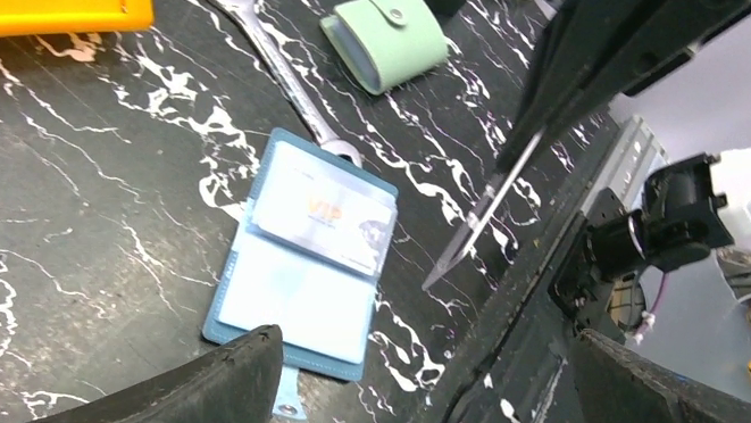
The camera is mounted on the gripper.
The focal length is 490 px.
How far is the chrome open-ended wrench near x=290, y=82 beyond where the jaws currently end, along the gripper axis? -> 271 mm
What's the approach distance from the fingertips to the white credit card near x=323, y=209? -> 169 mm
How far do the fingertips need to slide left or right to match up with the white credit card near x=323, y=209? -> Left: 73 mm
what sideways move puts the gripper in line with the chrome open-ended wrench near x=290, y=82? -> Left: 107 mm
